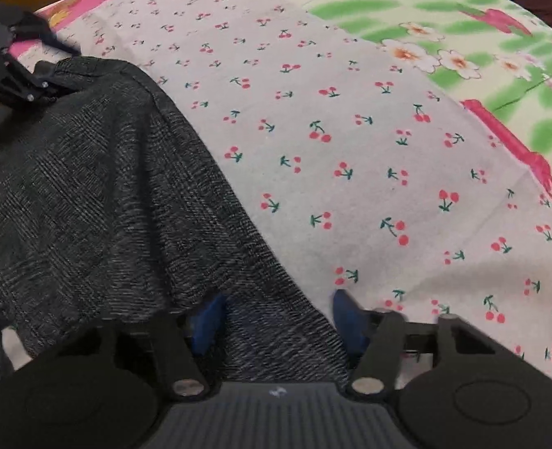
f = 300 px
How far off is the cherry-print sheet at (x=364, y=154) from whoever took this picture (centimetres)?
Approx. 17.1 centimeters.
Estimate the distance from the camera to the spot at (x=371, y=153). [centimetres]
Approx. 17.1 centimeters.
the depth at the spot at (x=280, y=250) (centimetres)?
Approx. 14.6 centimeters.
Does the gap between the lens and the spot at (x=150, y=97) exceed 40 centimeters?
No.
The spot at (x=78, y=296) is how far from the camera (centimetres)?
Approx. 12.4 centimeters.
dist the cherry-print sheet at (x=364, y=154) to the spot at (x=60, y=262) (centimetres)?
Approx. 18.0 centimeters.
